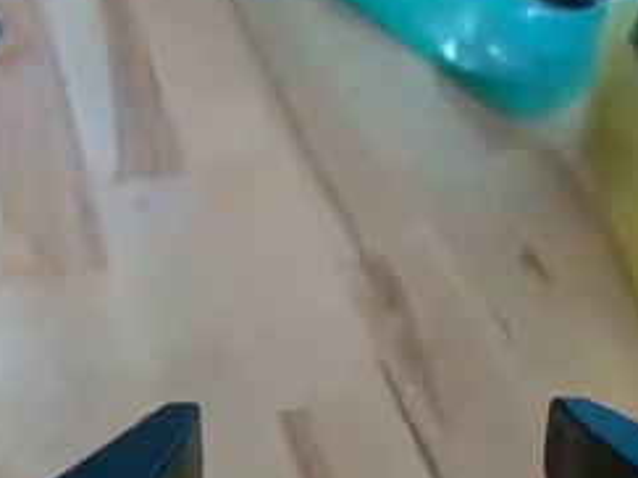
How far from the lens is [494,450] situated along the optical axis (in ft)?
0.991

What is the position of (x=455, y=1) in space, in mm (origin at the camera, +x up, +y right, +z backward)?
(116, 67, -433)

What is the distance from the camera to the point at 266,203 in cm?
37.7

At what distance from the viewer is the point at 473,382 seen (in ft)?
1.058

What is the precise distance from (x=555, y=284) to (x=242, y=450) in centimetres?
15.2

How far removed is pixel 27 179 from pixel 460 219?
7.45 inches

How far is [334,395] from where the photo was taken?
1.023 feet

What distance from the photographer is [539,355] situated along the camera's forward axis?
0.334 meters

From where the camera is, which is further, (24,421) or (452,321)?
(452,321)

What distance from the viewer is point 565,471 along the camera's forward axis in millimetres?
111

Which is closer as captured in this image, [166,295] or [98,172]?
[166,295]

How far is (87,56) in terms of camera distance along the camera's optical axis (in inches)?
17.16

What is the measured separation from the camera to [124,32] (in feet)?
1.487

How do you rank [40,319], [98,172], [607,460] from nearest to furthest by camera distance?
[607,460] → [40,319] → [98,172]

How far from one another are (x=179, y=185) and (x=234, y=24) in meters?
0.126

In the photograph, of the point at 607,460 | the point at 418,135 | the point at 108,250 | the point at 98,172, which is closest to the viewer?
the point at 607,460

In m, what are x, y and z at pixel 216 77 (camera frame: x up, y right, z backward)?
(0.080, -0.051, -0.435)

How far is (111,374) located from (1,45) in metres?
0.210

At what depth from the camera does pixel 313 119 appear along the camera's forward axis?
41.9 cm

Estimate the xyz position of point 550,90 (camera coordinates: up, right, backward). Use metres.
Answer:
(0.073, 0.114, -0.430)

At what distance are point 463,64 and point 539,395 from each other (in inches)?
7.54

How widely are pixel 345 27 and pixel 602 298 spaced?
209 millimetres
